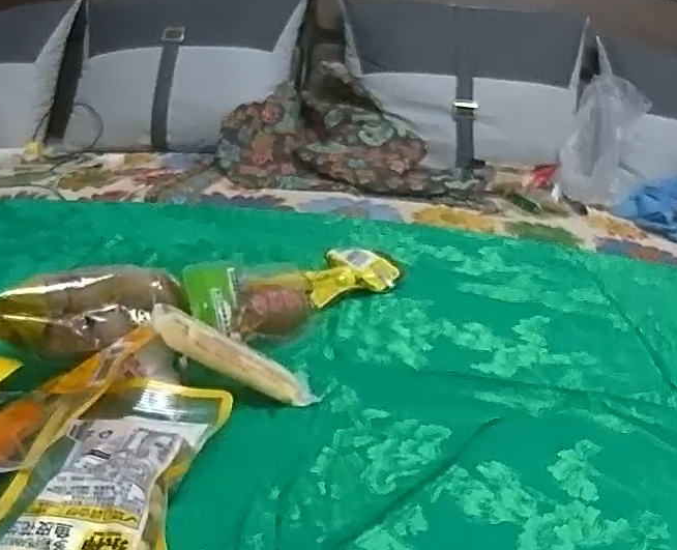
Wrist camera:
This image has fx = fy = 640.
### quick q: the spot at <482, 413> farther from cam than the spot at <284, 85>?
no

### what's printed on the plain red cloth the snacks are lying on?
the cloth under the snacks is green, not plain red, and it has a lighter leafy or floral pattern.

### Depth to the spot at <137, 177>, please.
119.2 cm

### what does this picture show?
several packaged snacks lie on a green patterned cloth, with grey cushions, a bunched floral fabric and a clear plastic bag behind them.

### Say the depth of the plastic bag at <604, 132>.
131.9 cm

### Please tell me whether the green blanket at <483, 449> or the spot at <418, 198> is farther from the camera.
the spot at <418, 198>

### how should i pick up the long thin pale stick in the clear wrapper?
grip it gently around the middle

